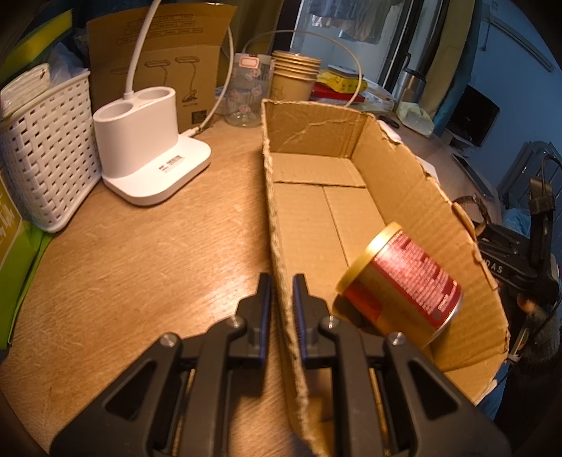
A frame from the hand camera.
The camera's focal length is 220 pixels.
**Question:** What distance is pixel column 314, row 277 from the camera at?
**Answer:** About 146 millimetres

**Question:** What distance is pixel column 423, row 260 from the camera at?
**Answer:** About 95 millimetres

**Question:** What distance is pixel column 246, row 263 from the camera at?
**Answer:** About 145 millimetres

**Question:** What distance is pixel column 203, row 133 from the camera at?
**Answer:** About 249 millimetres

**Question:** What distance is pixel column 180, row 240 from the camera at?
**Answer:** About 145 millimetres

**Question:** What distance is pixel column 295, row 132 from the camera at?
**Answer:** About 219 millimetres

